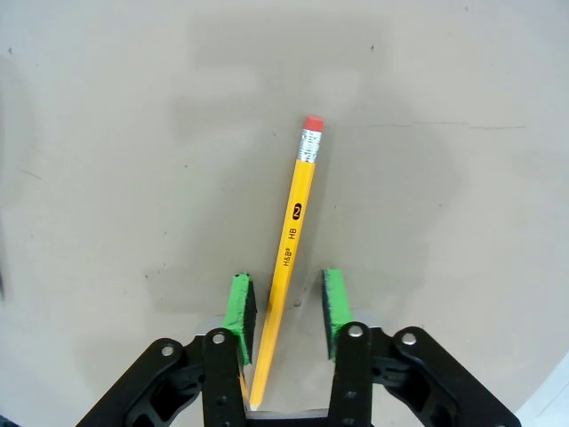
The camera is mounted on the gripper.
Q1. Tell me the distance between the surface at (x=496, y=71) and the pencil at (x=292, y=240). (Unit: inches) Tell me briefly.
A1. About 4.9in.

Q2. distance from the surface at (x=519, y=256) to the surface at (x=317, y=387) in inches? Tell me briefly.
A2. About 5.9in.

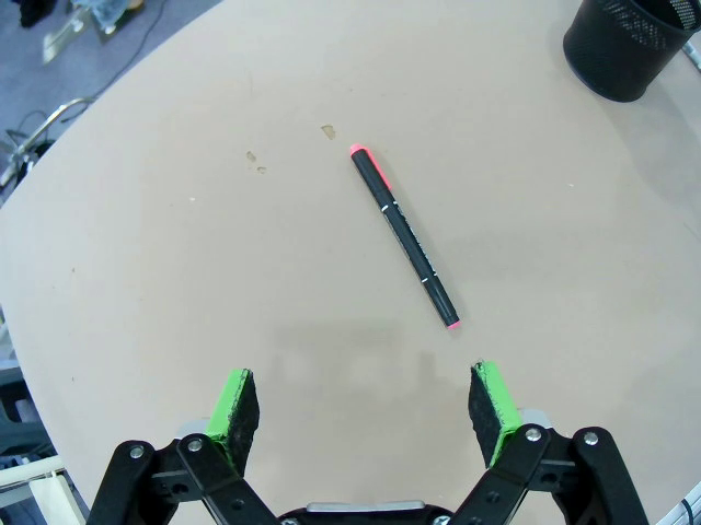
Q3. Tell me the distance between the holder at (x=634, y=45) and the surface at (x=641, y=170). (Unit: inches) Tell me briefly.
A3. About 3.8in.

Q4. distance from the surface at (x=43, y=416) to the black pen at (x=404, y=234) in inches? Tell me briefly.
A4. About 14.7in.

